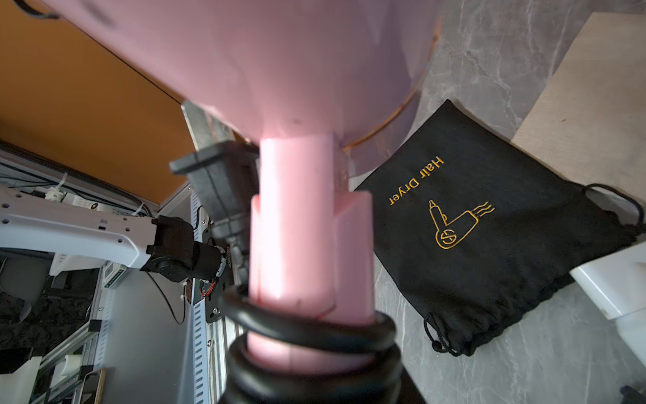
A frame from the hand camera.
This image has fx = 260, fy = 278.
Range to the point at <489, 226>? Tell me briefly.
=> The depth is 28.9 centimeters.
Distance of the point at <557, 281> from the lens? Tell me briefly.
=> Depth: 23.1 centimeters.
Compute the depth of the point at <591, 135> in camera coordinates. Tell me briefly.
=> Roughly 27.5 centimeters.
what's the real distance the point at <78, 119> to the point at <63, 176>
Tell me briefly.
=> Looks like 14.6 centimeters.
